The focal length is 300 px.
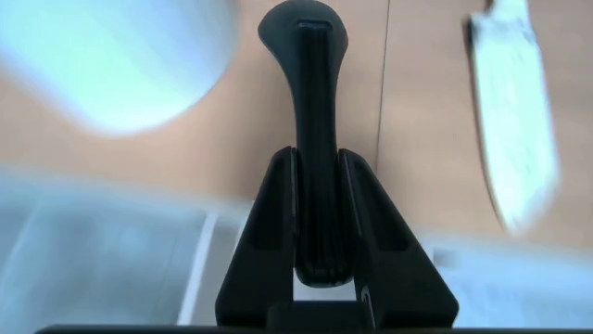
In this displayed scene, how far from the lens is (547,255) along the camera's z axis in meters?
0.22

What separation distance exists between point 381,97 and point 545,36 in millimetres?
179

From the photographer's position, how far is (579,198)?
22.8 cm

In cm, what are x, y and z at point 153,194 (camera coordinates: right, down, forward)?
(-12.0, 2.3, 25.6)

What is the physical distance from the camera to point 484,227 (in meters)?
0.23

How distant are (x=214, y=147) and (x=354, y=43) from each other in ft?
0.57

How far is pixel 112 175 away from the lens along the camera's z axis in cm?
26.3

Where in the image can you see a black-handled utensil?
(311,102)

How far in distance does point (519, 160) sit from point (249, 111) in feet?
0.74

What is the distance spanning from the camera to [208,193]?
249 millimetres

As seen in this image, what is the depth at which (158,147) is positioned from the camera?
0.27m

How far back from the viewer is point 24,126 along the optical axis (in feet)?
0.95

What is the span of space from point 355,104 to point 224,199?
142 millimetres

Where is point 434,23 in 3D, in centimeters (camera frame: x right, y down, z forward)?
(14.4, -14.8, 31.0)

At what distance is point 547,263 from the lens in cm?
22.3
